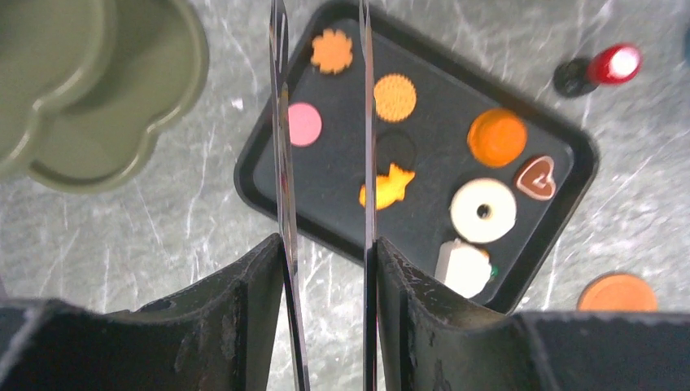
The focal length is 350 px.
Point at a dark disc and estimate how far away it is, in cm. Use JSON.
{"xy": [574, 85], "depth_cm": 36.2}
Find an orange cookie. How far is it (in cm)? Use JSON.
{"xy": [331, 45], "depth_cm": 36.2}
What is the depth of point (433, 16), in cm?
37.4
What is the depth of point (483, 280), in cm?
37.3
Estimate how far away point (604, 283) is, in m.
0.40
